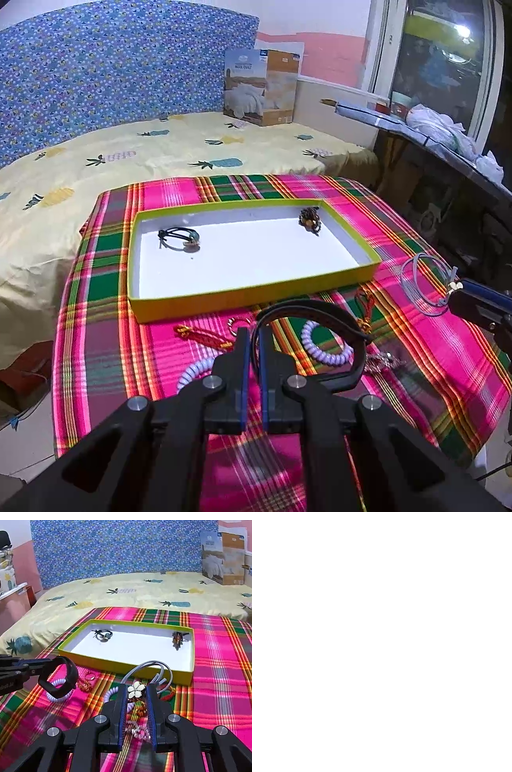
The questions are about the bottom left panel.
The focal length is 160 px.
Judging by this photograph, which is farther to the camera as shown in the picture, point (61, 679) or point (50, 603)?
point (50, 603)

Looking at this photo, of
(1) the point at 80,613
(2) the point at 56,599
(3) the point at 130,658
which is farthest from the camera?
(2) the point at 56,599

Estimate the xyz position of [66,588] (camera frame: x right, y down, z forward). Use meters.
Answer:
(-0.536, -0.515, 1.254)

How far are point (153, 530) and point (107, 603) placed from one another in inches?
40.36

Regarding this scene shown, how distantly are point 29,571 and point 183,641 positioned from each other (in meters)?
1.644

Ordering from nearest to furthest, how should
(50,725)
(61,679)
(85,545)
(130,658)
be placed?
(50,725) < (61,679) < (130,658) < (85,545)

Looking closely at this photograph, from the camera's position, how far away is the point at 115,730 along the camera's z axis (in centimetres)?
6.9

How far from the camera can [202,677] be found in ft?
0.849

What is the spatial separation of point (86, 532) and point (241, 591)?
4.960 feet

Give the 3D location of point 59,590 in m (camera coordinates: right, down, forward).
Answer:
(-0.604, -0.505, 1.254)

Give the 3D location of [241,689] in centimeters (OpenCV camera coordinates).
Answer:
(20.9, 7.9, 21.9)

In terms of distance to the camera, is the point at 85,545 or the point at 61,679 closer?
the point at 61,679

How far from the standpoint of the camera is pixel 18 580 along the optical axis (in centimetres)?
122.5

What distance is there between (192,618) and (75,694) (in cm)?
39.3

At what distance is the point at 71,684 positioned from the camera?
0.557ft

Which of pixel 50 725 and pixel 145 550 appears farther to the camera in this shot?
pixel 145 550

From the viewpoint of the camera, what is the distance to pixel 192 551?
1317mm

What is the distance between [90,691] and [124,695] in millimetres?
179

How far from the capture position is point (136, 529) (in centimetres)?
118.5

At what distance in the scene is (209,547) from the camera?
113.3 cm

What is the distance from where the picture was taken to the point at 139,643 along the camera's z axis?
367 millimetres

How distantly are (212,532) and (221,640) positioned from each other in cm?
132.5

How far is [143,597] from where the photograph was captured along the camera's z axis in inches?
34.92
